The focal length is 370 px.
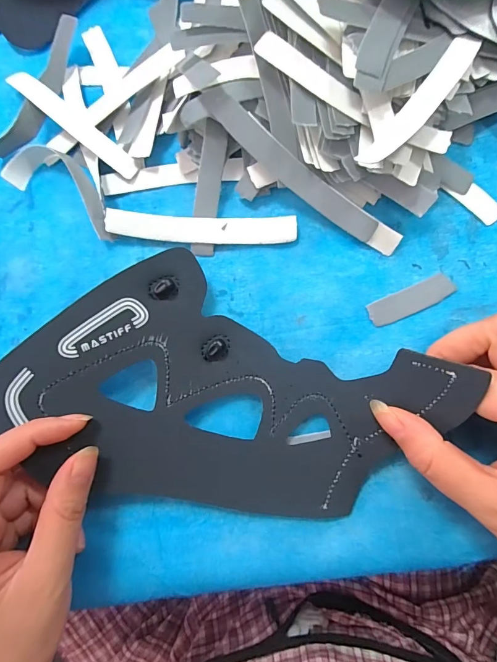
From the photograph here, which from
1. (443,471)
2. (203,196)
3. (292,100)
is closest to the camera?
(443,471)

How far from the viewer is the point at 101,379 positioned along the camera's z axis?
18.7 cm

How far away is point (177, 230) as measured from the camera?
0.205 m

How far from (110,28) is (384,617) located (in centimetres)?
47.7

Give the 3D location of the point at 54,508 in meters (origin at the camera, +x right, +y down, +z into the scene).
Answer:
(-0.088, 0.080, 0.165)

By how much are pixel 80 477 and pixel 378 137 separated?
214 mm

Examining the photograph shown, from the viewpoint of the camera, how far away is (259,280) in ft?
0.674

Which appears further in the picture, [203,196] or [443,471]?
[203,196]

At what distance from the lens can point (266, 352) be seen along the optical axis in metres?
0.194

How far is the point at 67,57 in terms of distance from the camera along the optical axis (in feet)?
0.708

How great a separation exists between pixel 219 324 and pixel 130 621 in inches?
13.16

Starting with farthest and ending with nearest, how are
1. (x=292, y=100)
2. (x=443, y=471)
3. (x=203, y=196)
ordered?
(x=203, y=196), (x=292, y=100), (x=443, y=471)

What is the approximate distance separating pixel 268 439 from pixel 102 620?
0.308 metres

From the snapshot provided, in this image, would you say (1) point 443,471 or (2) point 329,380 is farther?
(2) point 329,380

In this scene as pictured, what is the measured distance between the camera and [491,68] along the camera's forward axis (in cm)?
19.0

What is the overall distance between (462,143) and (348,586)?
0.350 meters

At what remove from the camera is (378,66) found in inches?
6.60

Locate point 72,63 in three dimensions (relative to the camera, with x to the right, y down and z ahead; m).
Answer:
(-0.106, -0.160, 0.217)

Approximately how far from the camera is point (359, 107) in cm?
18.0

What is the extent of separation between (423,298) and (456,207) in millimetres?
53

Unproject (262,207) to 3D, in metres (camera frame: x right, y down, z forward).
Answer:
(0.008, -0.071, 0.209)

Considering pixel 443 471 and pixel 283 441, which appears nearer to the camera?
pixel 443 471

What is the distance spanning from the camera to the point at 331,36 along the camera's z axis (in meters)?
0.176
